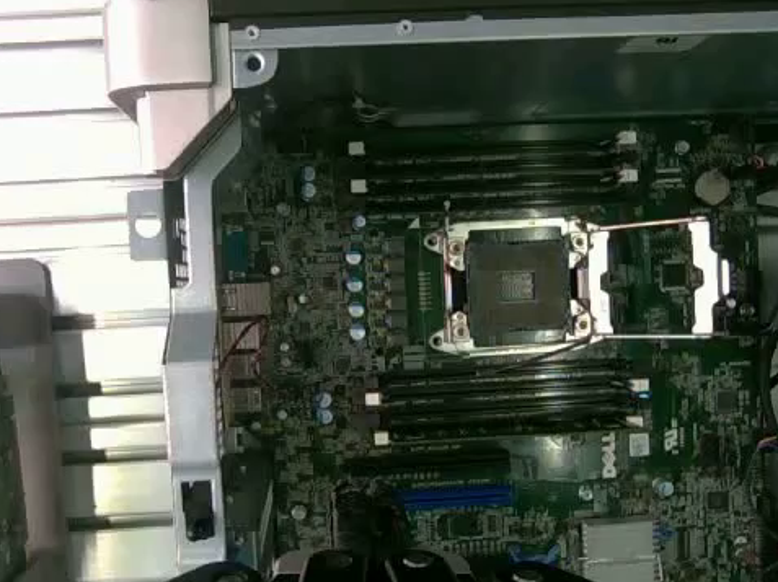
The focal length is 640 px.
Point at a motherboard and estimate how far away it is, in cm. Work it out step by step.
Pixel: (490, 330)
Endpoints: (486, 560), (488, 128)
Size in the image = sqrt((488 - 486)**2 + (560 - 128)**2) = 432 px
Actual size ~ 24.4 cm
Distance = focal length * actual size / size in the image = 640 * 24.4 / 432 = 36.1 cm
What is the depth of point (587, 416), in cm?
36.2
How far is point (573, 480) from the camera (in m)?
0.366
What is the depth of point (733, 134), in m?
0.361
